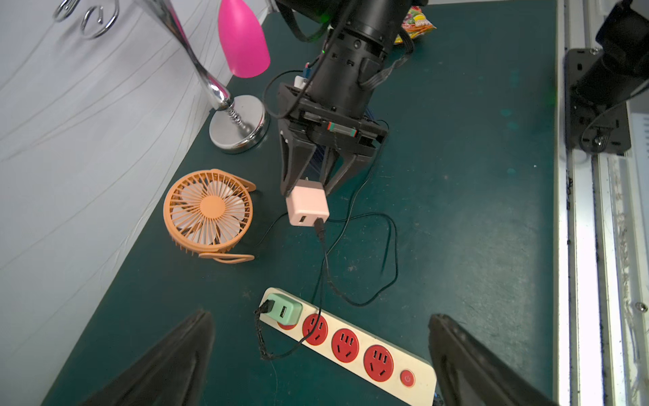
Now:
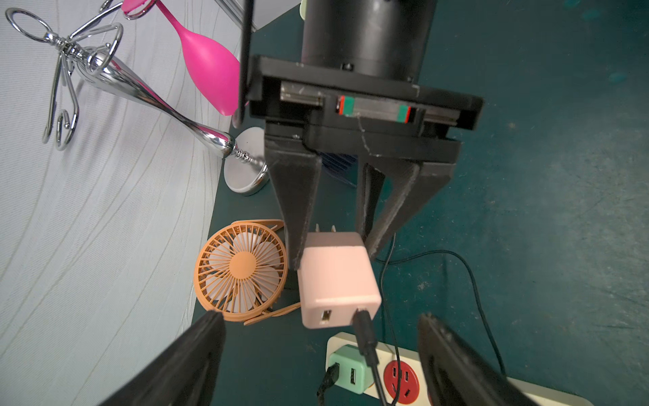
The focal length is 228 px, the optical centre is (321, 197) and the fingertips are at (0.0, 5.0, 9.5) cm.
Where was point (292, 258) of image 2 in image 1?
[287, 190]
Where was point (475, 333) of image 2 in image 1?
[376, 309]
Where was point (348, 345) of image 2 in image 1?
[283, 295]
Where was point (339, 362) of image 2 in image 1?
[275, 299]
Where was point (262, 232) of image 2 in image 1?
[236, 187]
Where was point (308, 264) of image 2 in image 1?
[295, 193]
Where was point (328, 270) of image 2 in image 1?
[306, 198]
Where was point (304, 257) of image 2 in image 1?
[294, 190]
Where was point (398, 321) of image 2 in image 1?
[326, 289]
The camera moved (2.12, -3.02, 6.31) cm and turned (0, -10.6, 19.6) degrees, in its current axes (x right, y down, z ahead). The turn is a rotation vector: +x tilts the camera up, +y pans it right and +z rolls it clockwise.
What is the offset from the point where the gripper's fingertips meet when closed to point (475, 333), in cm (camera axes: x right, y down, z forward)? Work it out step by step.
Same point in image 1: (376, 309)
Lens distortion: small
Corrected for the turn = (376, 309) rotated by (0, 10.6, -19.6) degrees = (461, 284)
Disparity in y = 284 - 333 = -49 px
Pixels from centre = 284 - 197 = 87 px
Depth = (focal length * move down - pixels from centre * move ahead) / disparity = (228 * (-3.02) - 87 * 6.31) / (-49) = (-688.56 - 548.97) / (-49) = -1237.53 / (-49) = 25.3 cm
Right of the camera ≈ 17.2 cm
Down from the camera ≈ 14.3 cm
From the fingertips = (right, down, depth) - fingertips = (17.2, 14.3, 25.3) - (0.0, 5.0, 9.5) = (17.2, 9.3, 15.8) cm
Between the fingers? no
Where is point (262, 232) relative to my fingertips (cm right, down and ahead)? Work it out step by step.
Same point in image 1: (236, 187)
Lens distortion: small, but non-square pixels can throw off triangulation
Depth ≈ 34.6 cm
Right of the camera ≈ -8.9 cm
Down from the camera ≈ 5.0 cm
From the fingertips = (right, down, depth) - fingertips = (-8.9, 5.0, 34.6) - (0.0, 5.0, 9.5) = (-8.9, 0.0, 25.1) cm
Between the fingers? no
